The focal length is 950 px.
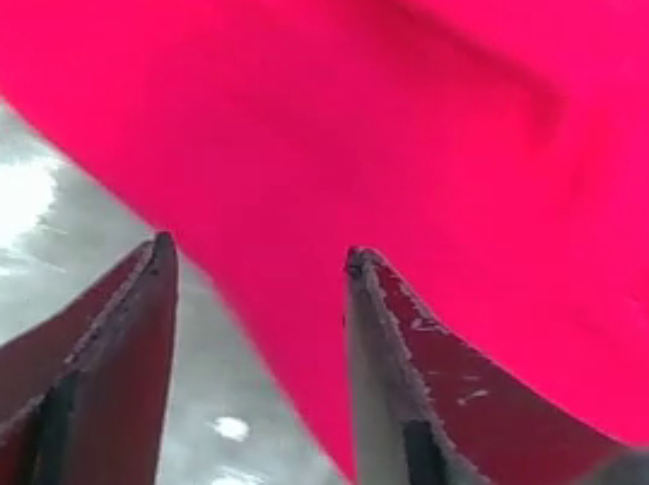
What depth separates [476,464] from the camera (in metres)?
0.070

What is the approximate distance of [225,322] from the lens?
294 millimetres

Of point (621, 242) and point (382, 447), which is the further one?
point (621, 242)

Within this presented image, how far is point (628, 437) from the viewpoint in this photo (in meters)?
0.311

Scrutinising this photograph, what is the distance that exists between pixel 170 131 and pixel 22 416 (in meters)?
0.210

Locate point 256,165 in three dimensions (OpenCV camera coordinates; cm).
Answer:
(-2.1, -2.4, 28.8)

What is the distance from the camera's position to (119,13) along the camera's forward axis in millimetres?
278

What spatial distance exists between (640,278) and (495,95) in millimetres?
76

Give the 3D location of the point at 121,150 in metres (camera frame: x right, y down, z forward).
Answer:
(-0.061, -0.028, 0.282)

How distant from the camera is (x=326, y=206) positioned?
0.293 meters

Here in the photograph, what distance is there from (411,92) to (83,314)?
201 millimetres

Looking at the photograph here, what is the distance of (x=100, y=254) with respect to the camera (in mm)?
284

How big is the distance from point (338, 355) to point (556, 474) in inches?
9.15

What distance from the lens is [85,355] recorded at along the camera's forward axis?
0.097 metres

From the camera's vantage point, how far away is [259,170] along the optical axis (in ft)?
0.947

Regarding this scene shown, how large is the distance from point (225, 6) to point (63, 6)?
4.8cm

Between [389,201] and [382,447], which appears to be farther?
[389,201]

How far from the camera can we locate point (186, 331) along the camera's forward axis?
0.292 m

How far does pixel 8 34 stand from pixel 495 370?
219mm

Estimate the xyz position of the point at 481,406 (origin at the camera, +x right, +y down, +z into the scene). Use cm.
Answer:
(1.4, 1.5, 8.7)
